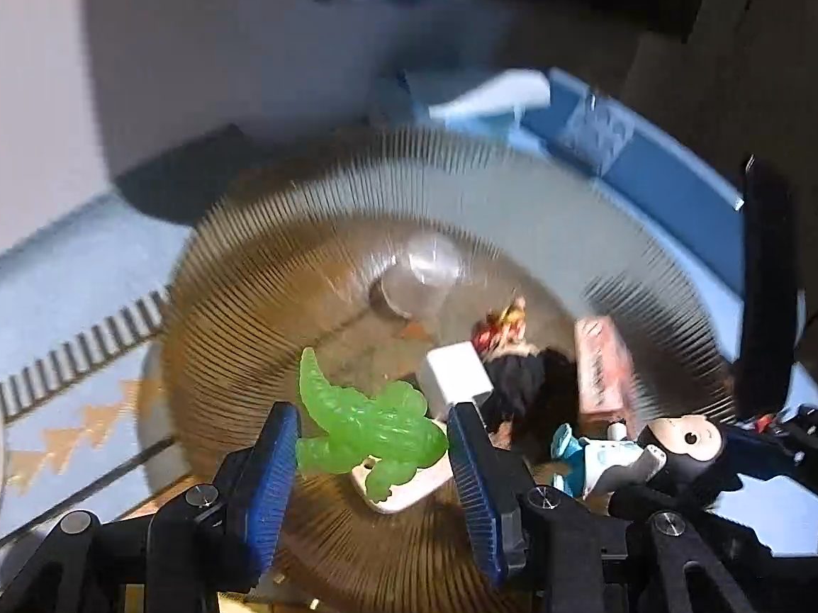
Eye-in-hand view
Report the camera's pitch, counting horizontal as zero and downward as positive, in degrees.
50°

